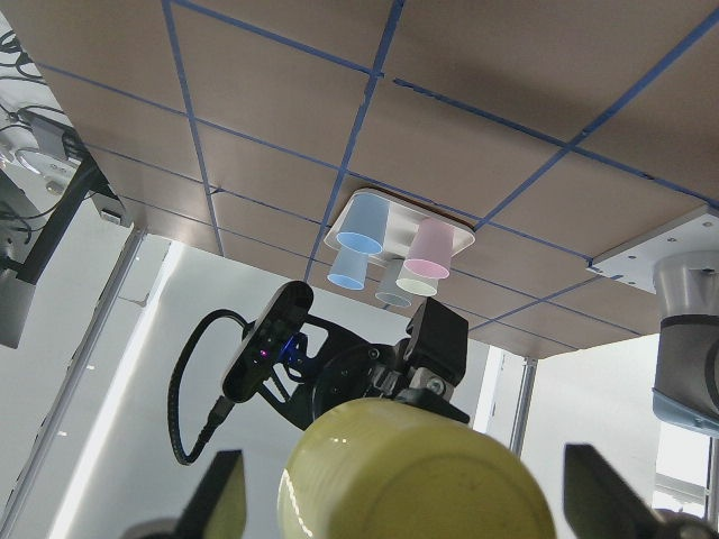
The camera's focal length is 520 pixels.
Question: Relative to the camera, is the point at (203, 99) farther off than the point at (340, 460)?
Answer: Yes

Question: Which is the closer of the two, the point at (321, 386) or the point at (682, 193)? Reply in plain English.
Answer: Should be the point at (321, 386).

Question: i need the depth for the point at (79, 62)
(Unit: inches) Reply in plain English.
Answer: The depth is 28.4 inches.

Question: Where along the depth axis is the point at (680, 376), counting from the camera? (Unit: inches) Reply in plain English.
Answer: 26.3 inches or so.

